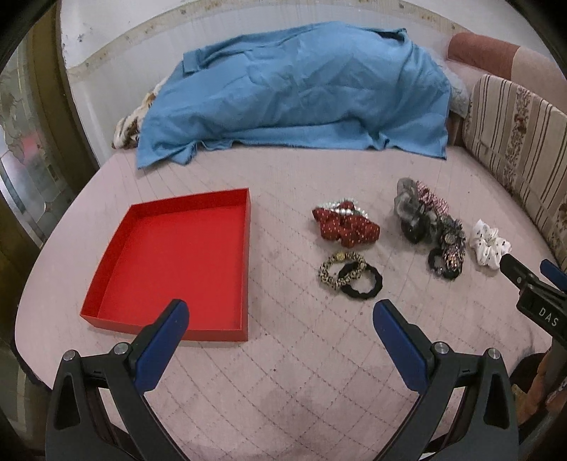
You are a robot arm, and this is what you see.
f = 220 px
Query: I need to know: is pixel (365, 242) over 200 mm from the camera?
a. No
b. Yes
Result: b. Yes
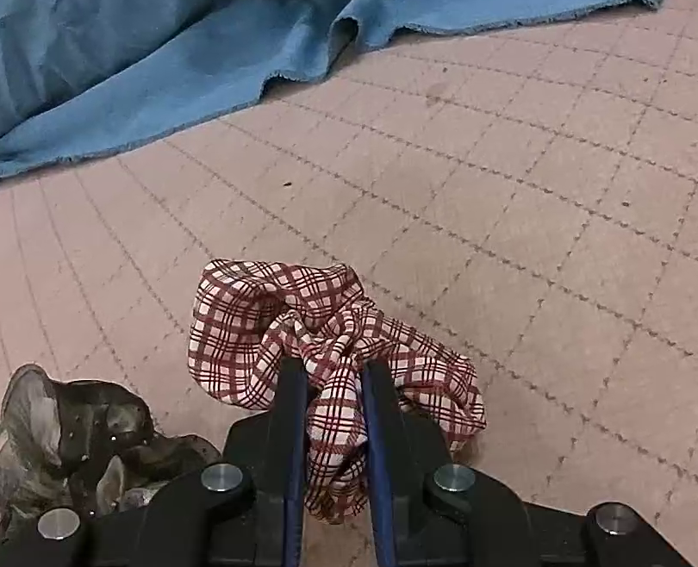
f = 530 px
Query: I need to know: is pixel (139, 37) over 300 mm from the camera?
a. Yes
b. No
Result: a. Yes
